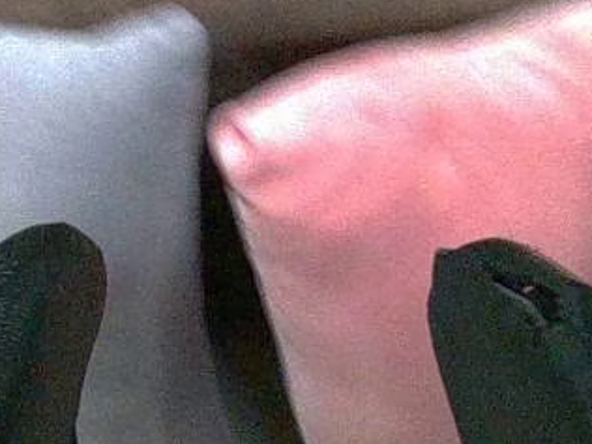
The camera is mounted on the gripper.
(1) Estimate how far the point at column 10, row 103 lies from the point at column 467, row 98 in the physical scene. Report lengths in centimetres. Just the number.
Solution: 20.0
(2) Estimate how far the point at column 467, row 47 lies from the point at column 207, row 147 in the physical scene. Report lengths in centimetres. Just the number.
Solution: 12.8
(3) Estimate how far the point at column 208, row 88 lies from the point at column 113, row 188 in the physical scene. Report lengths in centimetres. Just the number.
Solution: 6.5
(4) Tell me the distance from the camera to the point at column 467, row 47. Report lengths in centimetres. Just the number.
Solution: 35.5
(5) Which is closer: the point at column 566, row 343, the point at column 467, row 98?
Solution: point at column 566, row 343
(6) Camera-wise, the point at column 207, row 147 or the point at column 10, row 103, which is closer?
Solution: point at column 10, row 103
